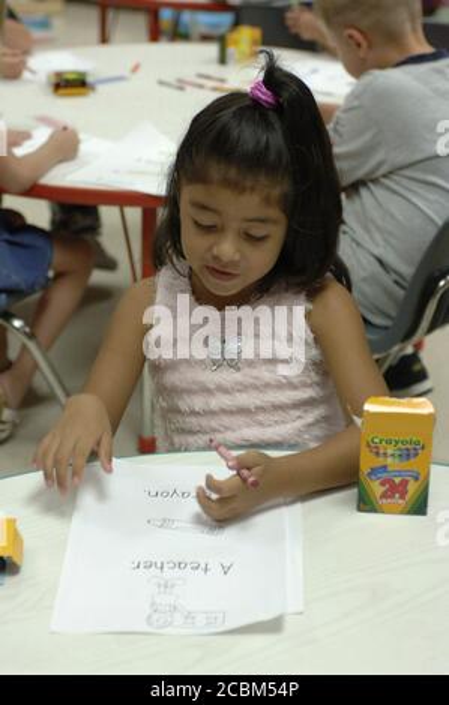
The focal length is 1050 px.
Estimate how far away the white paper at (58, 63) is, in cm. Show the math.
Edge pixels: (23, 73), (94, 67)
Physical size parallel to the image plane ≈ 20.1 cm
Size in pixels = √((94 - 23)² + (73 - 67)²) = 71 px
Depth = focal length × physical size / size in pixels = 1050 × 20.1 / 71 = 297.3 cm
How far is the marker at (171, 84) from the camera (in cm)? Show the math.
Edge pixels: (156, 81), (185, 88)
Physical size parallel to the image plane ≈ 8.2 cm
Size in pixels = √((185 - 156)² + (88 - 81)²) = 30 px
Depth = focal length × physical size / size in pixels = 1050 × 8.2 / 30 = 287.0 cm
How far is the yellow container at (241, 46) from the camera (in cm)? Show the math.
Edge pixels: (220, 44), (262, 44)
Physical size parallel to the image plane ≈ 12.7 cm
Size in pixels = 262 - 220 = 42 px
Depth = focal length × physical size / size in pixels = 1050 × 12.7 / 42 = 317.5 cm
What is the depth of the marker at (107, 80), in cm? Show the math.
Edge pixels: (91, 82), (127, 76)
Physical size parallel to the image plane ≈ 10.4 cm
Size in pixels = √((127 - 91)² + (82 - 76)²) = 36 px
Depth = focal length × physical size / size in pixels = 1050 × 10.4 / 36 = 303.3 cm
